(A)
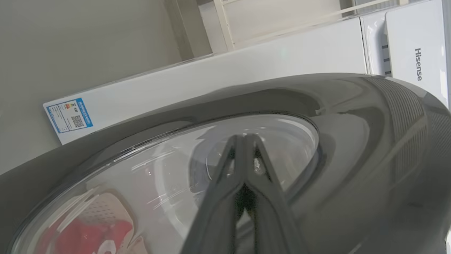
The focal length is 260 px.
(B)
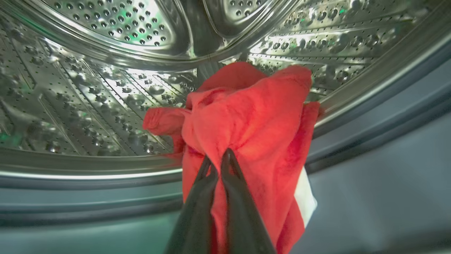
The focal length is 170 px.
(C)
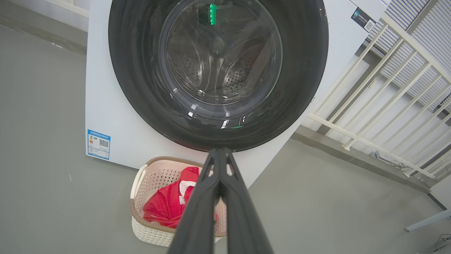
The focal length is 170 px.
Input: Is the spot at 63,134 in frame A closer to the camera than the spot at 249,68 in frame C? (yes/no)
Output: no
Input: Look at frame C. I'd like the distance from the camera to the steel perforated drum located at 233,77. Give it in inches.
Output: 18.7
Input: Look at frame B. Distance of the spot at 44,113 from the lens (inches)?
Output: 8.1
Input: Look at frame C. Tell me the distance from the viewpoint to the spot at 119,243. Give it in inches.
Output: 16.1
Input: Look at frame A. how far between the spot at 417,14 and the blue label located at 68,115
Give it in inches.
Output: 27.5
